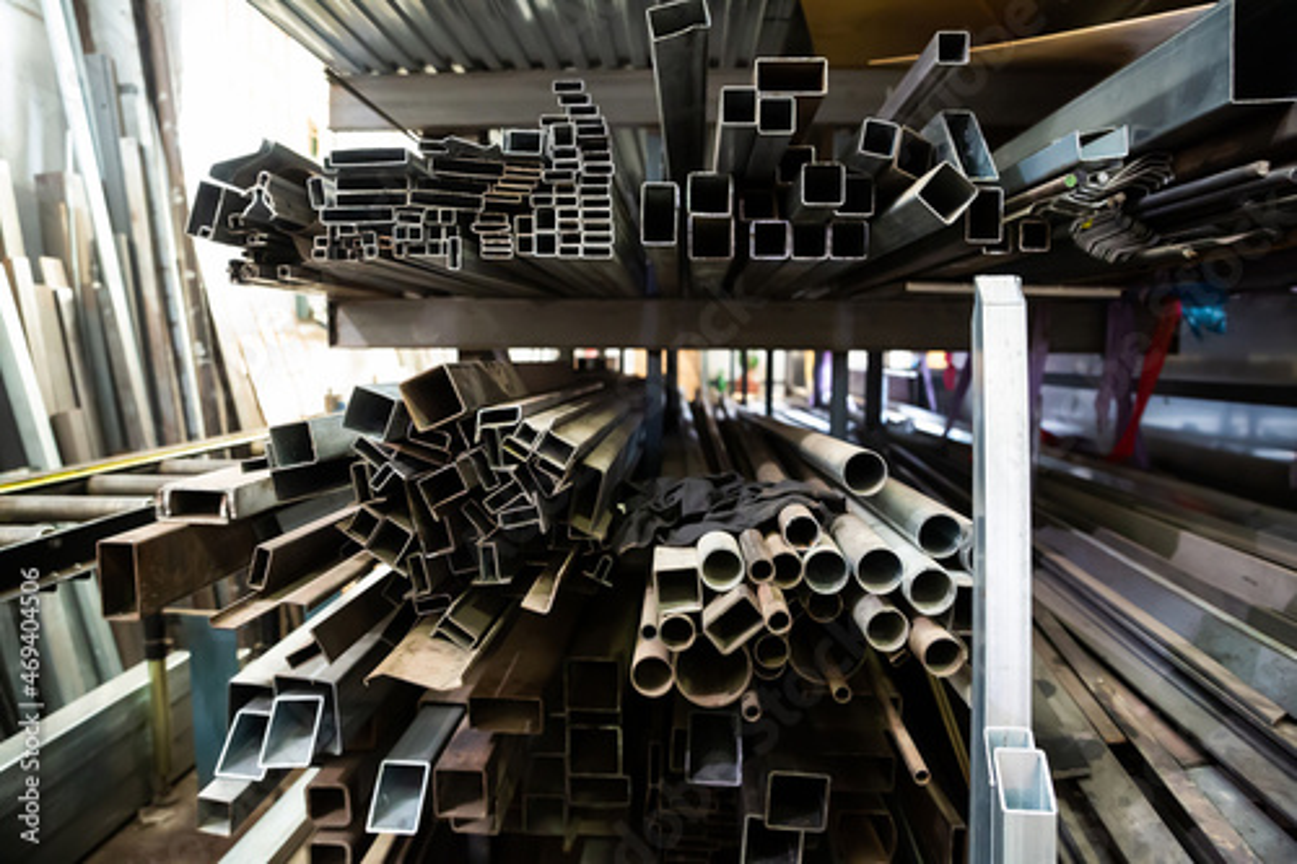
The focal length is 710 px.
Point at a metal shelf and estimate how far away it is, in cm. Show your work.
Location: (688, 325)
Edges: (330, 325), (1103, 325)
Apparent span = 1103 - 330 = 773 px
Real span ≈ 141.4 cm
Distance = focal length × real span / apparent span = 710 × 141.4 / 773 = 129.9 cm
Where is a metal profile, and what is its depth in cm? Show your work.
Location: (411, 771)
Edges: (380, 831), (442, 707)
Apparent span = √((442 - 380)² + (831 - 707)²) = 139 px
Real span ≈ 18.6 cm
Distance = focal length × real span / apparent span = 710 × 18.6 / 139 = 95.0 cm
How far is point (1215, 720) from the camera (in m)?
1.07
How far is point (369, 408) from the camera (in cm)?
90.1
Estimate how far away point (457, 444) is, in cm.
88.5
